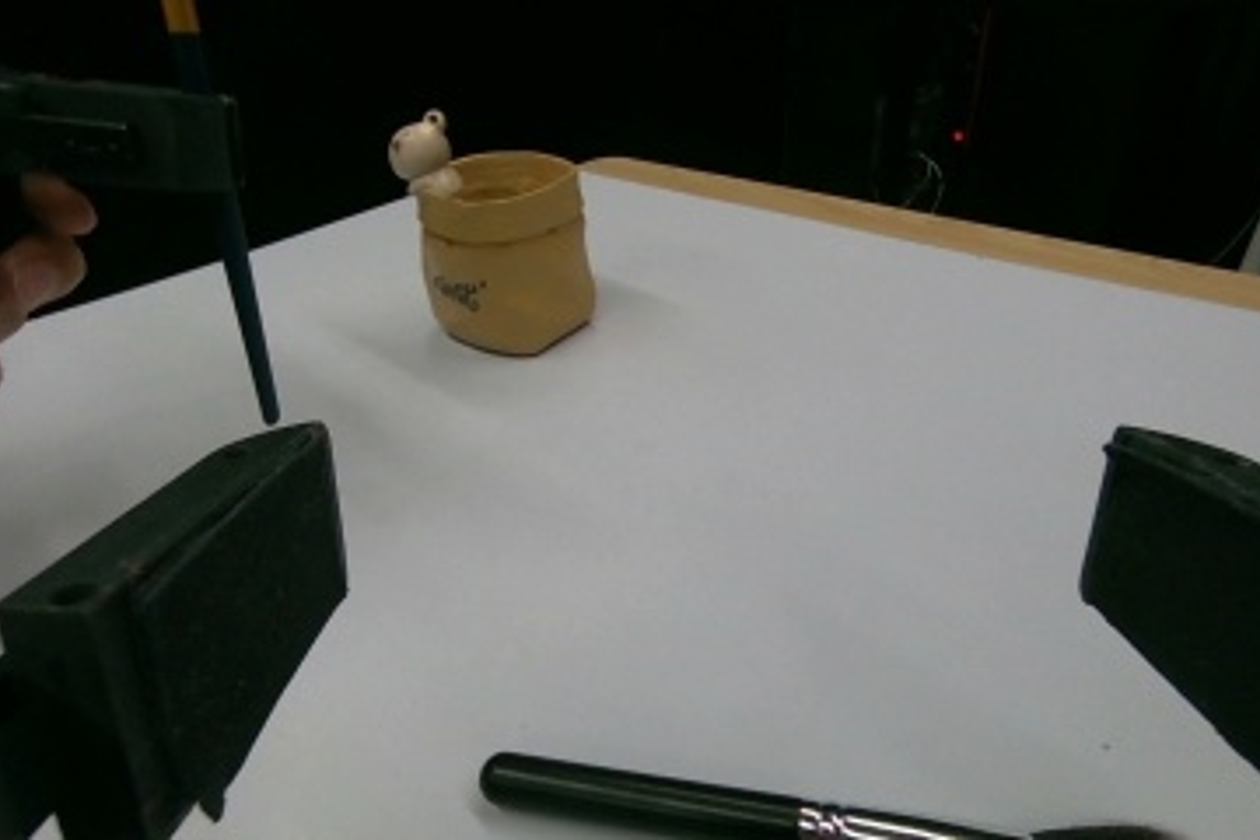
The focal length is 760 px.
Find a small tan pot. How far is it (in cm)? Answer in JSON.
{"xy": [512, 292], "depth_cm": 34.2}
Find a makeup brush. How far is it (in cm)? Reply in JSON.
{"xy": [673, 806], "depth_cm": 16.3}
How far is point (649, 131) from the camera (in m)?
1.359
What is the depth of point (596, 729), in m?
0.193
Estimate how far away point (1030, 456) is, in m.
0.267
